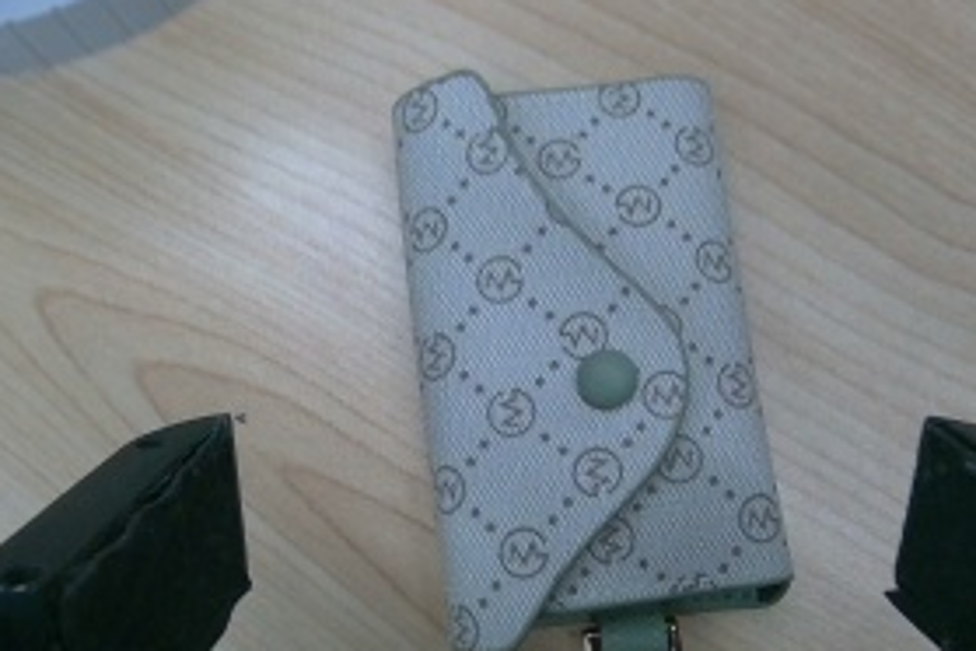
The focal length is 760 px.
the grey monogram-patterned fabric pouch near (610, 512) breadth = 6.1 centimeters
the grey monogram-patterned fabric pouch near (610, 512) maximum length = 10.0 centimeters
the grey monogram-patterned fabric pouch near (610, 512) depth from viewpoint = 13.0 centimeters
